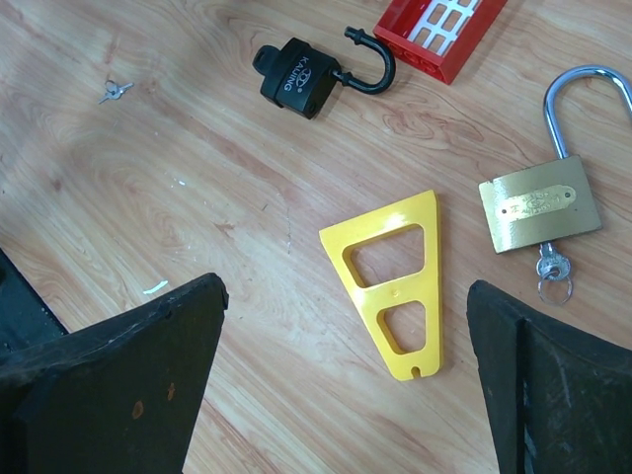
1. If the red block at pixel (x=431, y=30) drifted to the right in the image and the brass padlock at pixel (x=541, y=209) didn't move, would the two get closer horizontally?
Yes
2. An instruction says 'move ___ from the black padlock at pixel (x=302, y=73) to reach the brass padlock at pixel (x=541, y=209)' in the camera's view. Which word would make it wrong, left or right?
Left
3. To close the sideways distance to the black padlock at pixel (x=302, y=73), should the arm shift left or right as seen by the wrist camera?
Left
